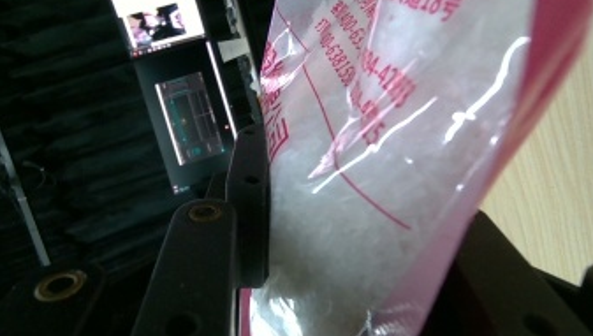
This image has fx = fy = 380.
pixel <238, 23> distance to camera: 1.33 m.
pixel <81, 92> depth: 2.07 m.
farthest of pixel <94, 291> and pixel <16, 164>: Pixel <16, 164>.
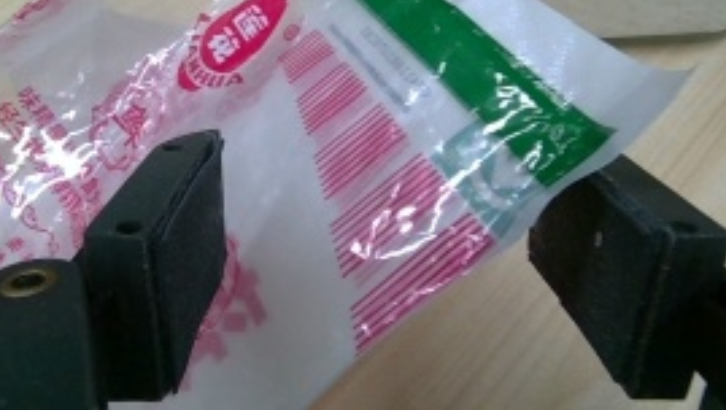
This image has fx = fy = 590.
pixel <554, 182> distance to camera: 0.09 m.
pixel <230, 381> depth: 0.10 m.
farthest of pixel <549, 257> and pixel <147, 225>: Pixel <549, 257>.
